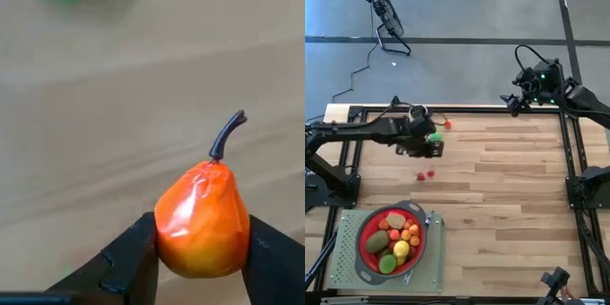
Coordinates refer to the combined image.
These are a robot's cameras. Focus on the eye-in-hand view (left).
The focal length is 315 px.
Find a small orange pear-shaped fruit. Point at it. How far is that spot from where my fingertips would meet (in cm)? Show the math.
Where the fingertips would meet: pixel (196, 231), depth ≈ 11.0 cm
Small orange pear-shaped fruit: pixel (203, 225), depth ≈ 8.3 cm
Forward = object depth − fingertip depth = 8.3 − 11.0 = -2.7 cm
Right of the fingertips ≈ -0.1 cm
Down from the fingertips ≈ -0.6 cm
Straight-line distance = √(forward² + right² + down²) = √((-2.7)² + (-0.1)² + (-0.6)²) = 2.8 cm
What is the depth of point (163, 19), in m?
0.17
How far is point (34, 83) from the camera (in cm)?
15.7
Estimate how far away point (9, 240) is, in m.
0.17
